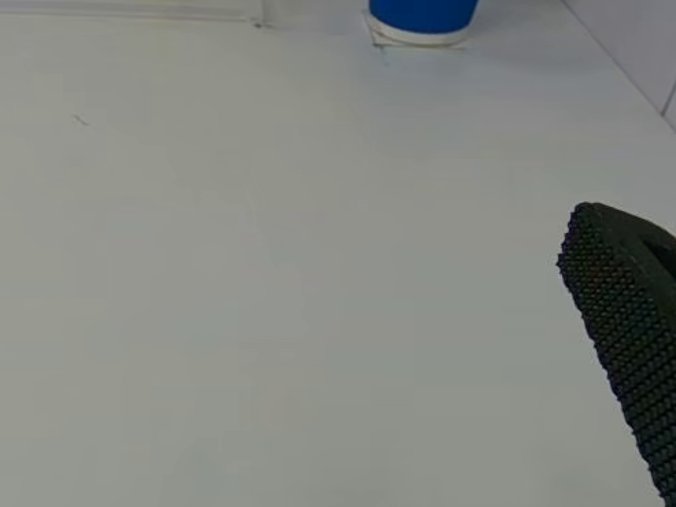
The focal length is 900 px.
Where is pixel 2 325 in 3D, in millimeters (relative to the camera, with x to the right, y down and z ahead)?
(-117, 25, 296)

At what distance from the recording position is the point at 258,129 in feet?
1.40

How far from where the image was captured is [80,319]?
305 millimetres

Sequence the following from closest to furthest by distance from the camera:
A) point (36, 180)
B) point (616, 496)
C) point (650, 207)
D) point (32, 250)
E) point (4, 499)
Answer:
point (4, 499), point (616, 496), point (32, 250), point (36, 180), point (650, 207)

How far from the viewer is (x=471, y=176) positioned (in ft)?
1.38

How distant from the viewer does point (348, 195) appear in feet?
1.29

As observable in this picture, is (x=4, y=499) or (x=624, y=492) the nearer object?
(x=4, y=499)

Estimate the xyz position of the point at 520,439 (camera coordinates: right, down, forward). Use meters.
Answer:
(0.055, 0.059, 0.297)

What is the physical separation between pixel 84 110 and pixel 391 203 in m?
0.15

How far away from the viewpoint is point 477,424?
299 mm

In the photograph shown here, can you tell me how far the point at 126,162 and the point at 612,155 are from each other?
0.23m

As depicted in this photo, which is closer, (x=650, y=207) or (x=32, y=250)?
(x=32, y=250)

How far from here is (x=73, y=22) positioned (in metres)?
0.49

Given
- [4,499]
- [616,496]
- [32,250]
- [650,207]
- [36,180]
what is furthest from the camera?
[650,207]

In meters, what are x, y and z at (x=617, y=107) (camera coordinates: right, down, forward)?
(0.138, -0.074, 0.496)

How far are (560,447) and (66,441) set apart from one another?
0.508 ft

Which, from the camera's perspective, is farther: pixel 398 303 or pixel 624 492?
pixel 398 303

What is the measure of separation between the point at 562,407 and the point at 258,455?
10.5cm

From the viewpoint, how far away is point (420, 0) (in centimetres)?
50.6

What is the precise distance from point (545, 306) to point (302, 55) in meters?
0.21

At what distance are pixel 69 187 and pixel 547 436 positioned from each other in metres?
0.21

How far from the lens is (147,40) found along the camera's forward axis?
1.602 feet

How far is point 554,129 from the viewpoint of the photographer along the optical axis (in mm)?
467
